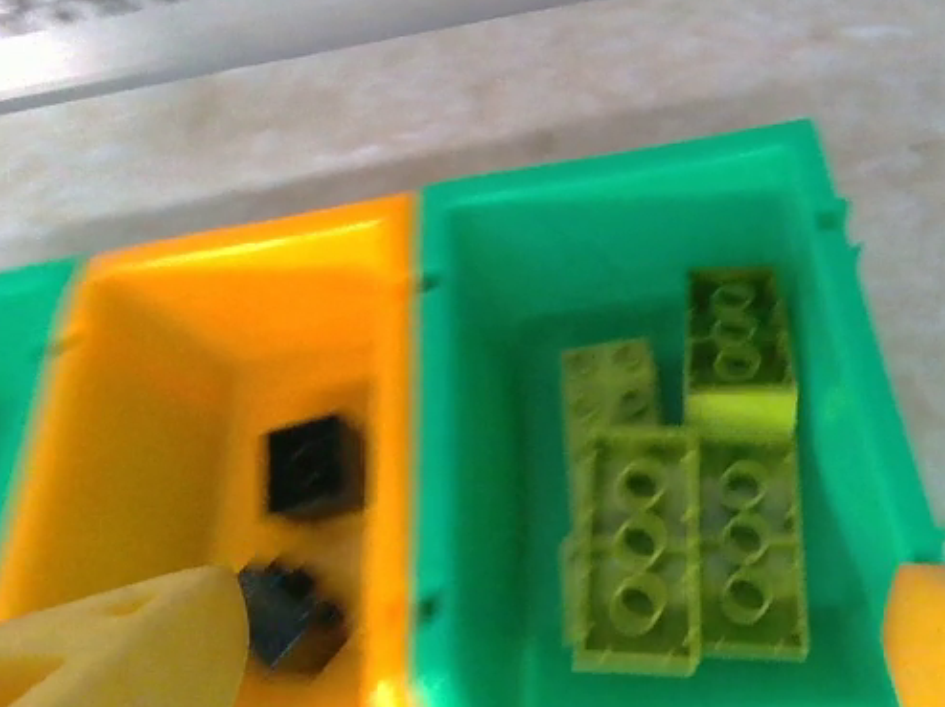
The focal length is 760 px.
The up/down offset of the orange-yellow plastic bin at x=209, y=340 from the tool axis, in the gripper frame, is 5.7 centimetres down.
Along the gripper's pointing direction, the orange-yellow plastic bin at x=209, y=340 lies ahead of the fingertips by 18.3 centimetres.
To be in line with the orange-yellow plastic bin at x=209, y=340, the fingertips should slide 13.2 centimetres to the left.
